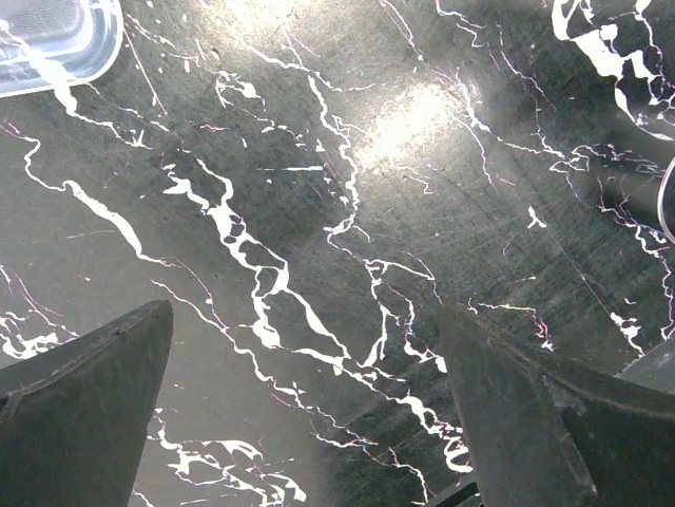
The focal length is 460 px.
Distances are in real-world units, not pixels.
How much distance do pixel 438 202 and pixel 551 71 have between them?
0.261 feet

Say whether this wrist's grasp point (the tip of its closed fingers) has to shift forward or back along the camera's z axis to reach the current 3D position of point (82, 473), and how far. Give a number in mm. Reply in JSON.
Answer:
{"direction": "back", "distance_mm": 59}

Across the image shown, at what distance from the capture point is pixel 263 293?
0.25 metres

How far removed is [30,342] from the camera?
0.24 metres

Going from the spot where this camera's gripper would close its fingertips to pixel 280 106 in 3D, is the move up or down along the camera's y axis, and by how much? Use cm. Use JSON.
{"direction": "up", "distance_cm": 8.7}

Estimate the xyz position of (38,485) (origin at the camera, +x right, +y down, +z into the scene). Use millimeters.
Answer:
(-52, 40, 75)

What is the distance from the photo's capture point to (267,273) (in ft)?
0.80

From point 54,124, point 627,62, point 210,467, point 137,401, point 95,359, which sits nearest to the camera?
point 95,359

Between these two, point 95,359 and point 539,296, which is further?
point 539,296

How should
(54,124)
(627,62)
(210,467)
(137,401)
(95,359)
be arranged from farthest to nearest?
1. (210,467)
2. (627,62)
3. (54,124)
4. (137,401)
5. (95,359)

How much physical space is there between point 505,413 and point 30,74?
0.22m

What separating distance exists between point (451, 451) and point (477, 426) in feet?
0.72

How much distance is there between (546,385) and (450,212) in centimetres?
16.5

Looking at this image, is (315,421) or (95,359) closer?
(95,359)

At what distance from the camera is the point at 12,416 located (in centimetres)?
6.8

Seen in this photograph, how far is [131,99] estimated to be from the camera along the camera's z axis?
0.20 metres

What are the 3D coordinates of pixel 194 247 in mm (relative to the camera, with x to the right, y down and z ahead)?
(-74, -3, 232)

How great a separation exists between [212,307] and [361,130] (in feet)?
0.40

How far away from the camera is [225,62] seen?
20.0 cm

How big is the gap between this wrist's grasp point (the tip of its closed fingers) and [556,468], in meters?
0.09

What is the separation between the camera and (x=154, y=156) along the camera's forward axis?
8.34 inches

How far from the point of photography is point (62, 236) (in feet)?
0.72

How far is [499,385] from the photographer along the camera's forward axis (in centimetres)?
10.7

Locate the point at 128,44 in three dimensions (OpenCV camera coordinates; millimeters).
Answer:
(-91, -90, 192)

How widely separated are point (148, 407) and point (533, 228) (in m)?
0.21

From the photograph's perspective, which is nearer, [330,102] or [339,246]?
[330,102]

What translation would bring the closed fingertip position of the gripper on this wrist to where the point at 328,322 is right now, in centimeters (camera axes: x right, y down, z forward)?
(0.6, 2.0, 11.2)
